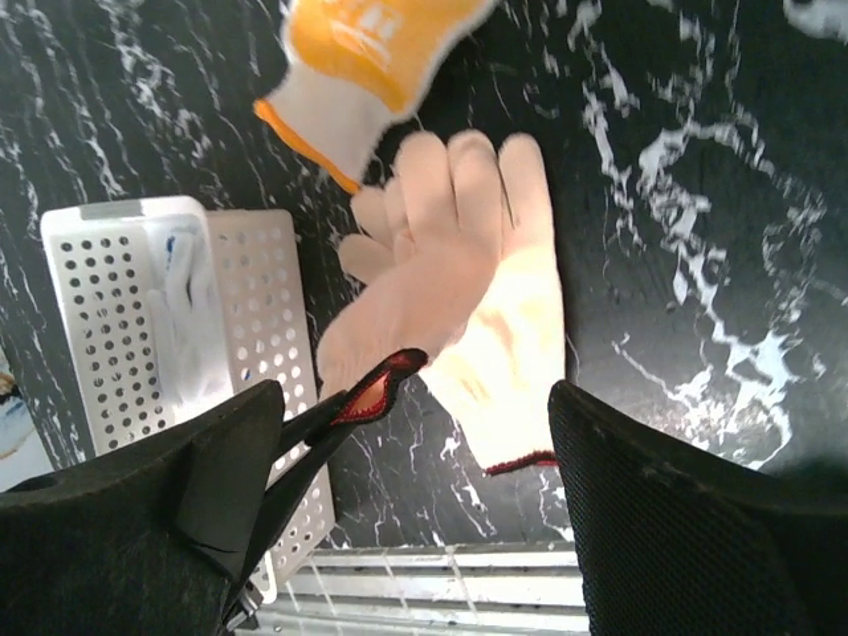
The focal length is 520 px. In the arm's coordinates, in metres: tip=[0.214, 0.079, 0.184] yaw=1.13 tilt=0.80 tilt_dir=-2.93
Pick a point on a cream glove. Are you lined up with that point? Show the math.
Cream glove: pixel (493, 378)
Where the gripper would land if lowered vertically: (583, 291)
Error right in the image ≈ -0.049 m
Error up in the image ≈ -0.058 m
Image right, in the arm's axes = (cos(yaw), sin(yaw)) = (cos(1.13), sin(1.13)) = (0.427, 0.904)
Image up, in the arm's axes = (-sin(yaw), cos(yaw)) = (-0.904, 0.427)
Move = error right × image right + error up × image up = -0.049 × (0.427, 0.904) + (-0.058) × (-0.904, 0.427) = (0.032, -0.069) m
New position = tip + move = (0.214, 0.079) + (0.032, -0.069) = (0.246, 0.010) m
Length of the move = √(0.032² + (-0.069)²) = 0.076 m
Lined up (within 0.02 m)? 0.076 ≥ 0.02, so no
